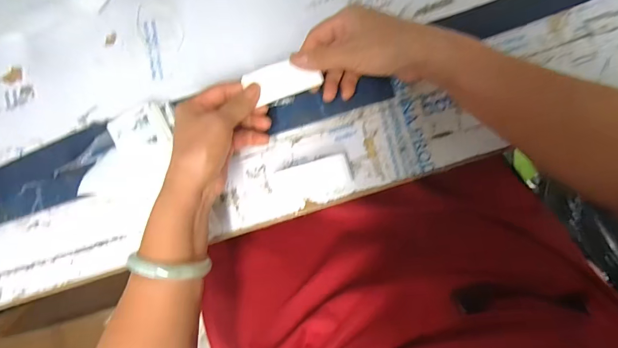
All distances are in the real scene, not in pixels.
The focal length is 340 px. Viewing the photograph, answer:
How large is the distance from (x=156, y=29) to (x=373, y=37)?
268mm

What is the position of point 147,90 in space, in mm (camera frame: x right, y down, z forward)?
(-189, -97, 403)

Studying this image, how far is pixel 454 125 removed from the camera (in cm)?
36.5

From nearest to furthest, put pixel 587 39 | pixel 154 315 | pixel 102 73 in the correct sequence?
pixel 154 315
pixel 587 39
pixel 102 73

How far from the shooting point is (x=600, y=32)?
1.168 feet

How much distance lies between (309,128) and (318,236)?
0.531 ft

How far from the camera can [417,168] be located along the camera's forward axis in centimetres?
36.7

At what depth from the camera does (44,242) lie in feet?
1.326

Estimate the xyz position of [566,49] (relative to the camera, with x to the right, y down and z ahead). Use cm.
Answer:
(26.8, -12.9, 35.7)

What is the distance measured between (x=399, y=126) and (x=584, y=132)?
15.8 cm

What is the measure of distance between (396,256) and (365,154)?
0.160 m

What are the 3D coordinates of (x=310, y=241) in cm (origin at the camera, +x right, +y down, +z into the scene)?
(0.2, 9.1, 46.7)

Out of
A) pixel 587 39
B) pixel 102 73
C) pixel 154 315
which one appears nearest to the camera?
pixel 154 315

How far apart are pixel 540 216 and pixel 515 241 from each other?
0.041m

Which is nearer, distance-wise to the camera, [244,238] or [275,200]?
[275,200]

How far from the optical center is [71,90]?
0.416m

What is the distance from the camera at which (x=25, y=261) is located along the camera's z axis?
0.407 metres

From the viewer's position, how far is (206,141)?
11.80 inches

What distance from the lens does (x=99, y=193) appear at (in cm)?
38.9

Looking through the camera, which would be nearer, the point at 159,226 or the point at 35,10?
the point at 159,226

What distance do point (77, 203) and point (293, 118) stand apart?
271 millimetres

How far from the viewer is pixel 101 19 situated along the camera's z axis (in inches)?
16.25

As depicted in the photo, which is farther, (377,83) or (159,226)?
(377,83)
